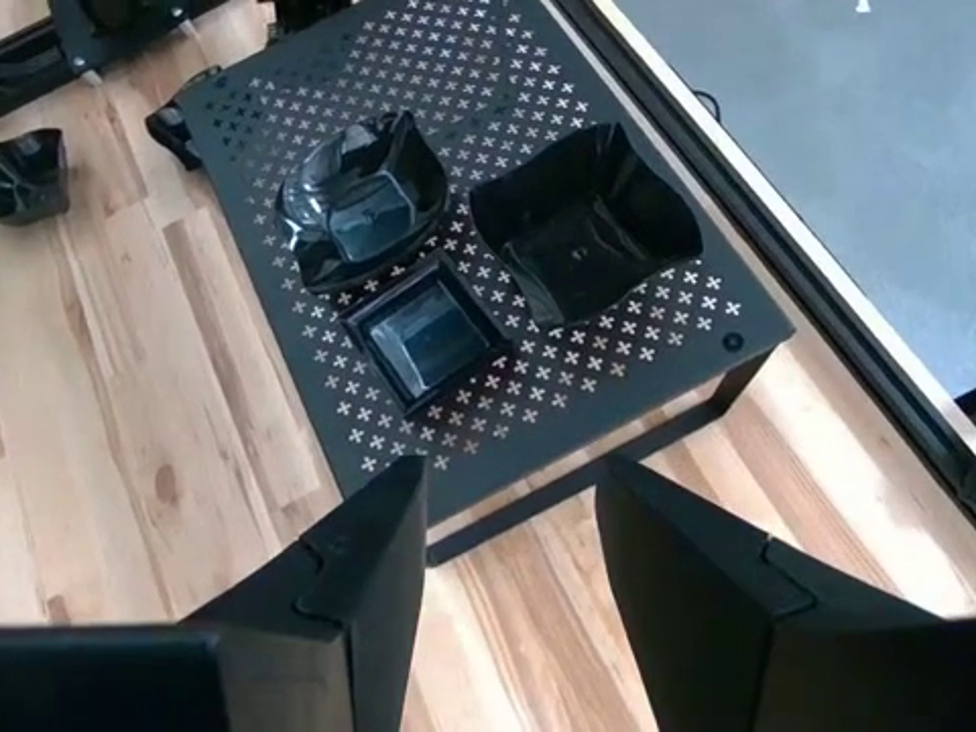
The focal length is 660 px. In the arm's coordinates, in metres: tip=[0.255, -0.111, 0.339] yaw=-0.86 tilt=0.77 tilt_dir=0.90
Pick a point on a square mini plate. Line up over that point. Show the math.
Square mini plate: at (425, 332)
Going straight down, the gripper lands at: (573, 599)
Error right in the picture ≈ -0.061 m
Error up in the picture ≈ 0.117 m
Picture right, in the arm's axes = (cos(yaw), sin(yaw)) = (cos(-0.86), sin(-0.86)) = (0.652, -0.758)
Picture up, in the arm's axes = (-sin(yaw), cos(yaw)) = (0.758, 0.652)
Move = error right × picture right + error up × picture up = -0.061 × (0.652, -0.758) + 0.117 × (0.758, 0.652) = (0.049, 0.123) m
Goal = tip + move = (0.255, -0.111) + (0.049, 0.123) = (0.304, 0.012) m
Distance to move = √(0.049² + 0.123²) = 0.132 m
Lined up before the move (within 0.02 m)? 0.132 ≥ 0.02, so no
